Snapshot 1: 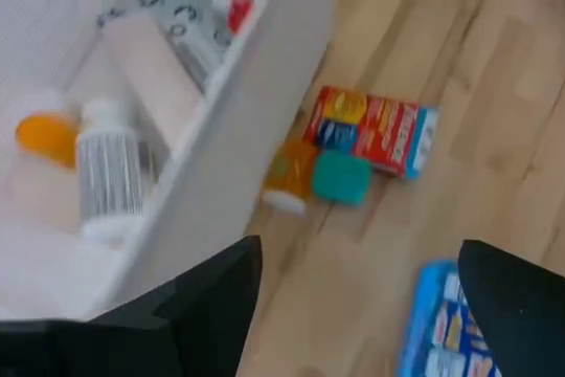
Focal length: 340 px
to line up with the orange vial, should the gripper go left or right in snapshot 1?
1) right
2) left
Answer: 2
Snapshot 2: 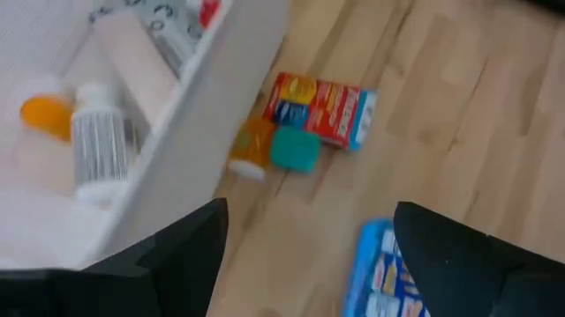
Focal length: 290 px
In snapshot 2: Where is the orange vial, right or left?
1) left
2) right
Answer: 1
